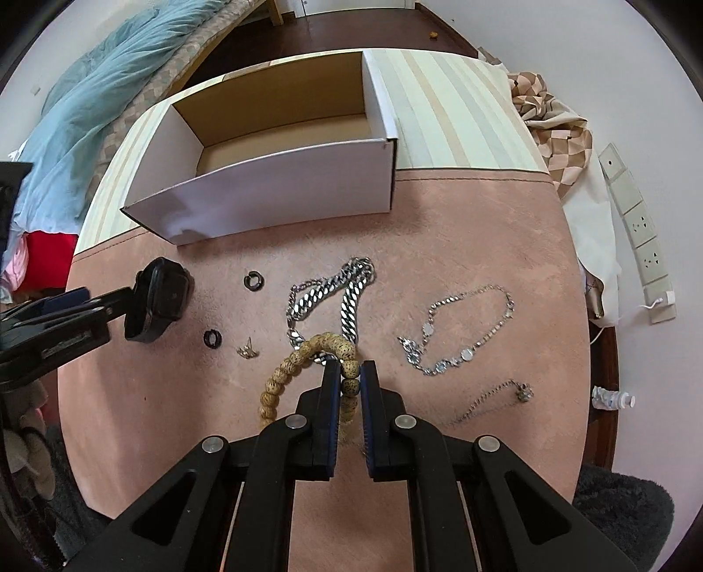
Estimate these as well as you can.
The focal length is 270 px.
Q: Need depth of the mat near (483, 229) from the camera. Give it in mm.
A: 173 mm
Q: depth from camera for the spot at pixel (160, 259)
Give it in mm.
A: 162 mm
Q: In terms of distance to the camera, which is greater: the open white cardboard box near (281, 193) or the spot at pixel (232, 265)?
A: The spot at pixel (232, 265)
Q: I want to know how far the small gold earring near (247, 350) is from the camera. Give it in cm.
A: 16.8 cm
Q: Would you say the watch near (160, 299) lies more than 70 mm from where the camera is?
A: Yes
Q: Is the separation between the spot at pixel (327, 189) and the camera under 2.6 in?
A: No
